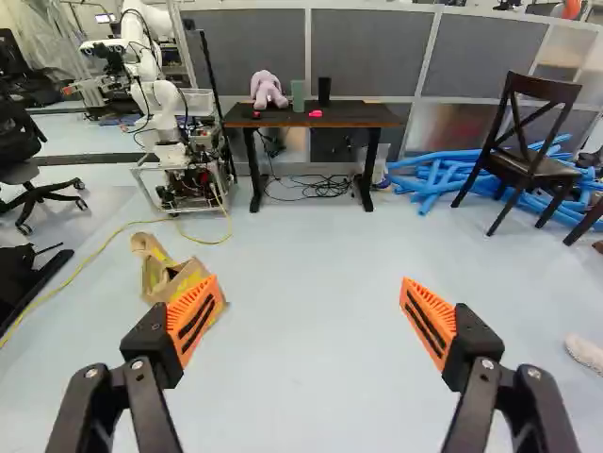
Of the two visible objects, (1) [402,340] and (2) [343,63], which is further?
(2) [343,63]

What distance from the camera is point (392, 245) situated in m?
1.45

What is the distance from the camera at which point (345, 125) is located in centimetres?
130.1

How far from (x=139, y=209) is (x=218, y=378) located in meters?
1.49

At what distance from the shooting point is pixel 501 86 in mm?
1650

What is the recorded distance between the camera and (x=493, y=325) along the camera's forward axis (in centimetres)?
105.3

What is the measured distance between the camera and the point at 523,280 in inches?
49.34

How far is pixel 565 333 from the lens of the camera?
1.01 metres

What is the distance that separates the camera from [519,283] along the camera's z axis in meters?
1.24

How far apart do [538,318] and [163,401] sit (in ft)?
5.18

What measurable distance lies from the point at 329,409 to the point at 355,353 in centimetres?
23.0

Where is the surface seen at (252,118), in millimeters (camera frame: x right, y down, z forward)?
(-339, -692, 1314)

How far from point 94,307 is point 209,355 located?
2.243 ft

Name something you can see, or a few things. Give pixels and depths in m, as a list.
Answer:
- floor (310, 283): 1.224 m
- dark table (363, 116): 1.372 m
- blurred pink plush toy (267, 90): 1.423 m

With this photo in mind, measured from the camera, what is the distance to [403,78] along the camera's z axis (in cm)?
161.1

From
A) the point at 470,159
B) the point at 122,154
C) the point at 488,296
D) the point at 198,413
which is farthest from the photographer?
the point at 122,154

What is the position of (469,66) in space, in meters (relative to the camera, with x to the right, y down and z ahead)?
(1.140, -1.213, 1.564)

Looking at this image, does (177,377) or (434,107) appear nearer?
(177,377)
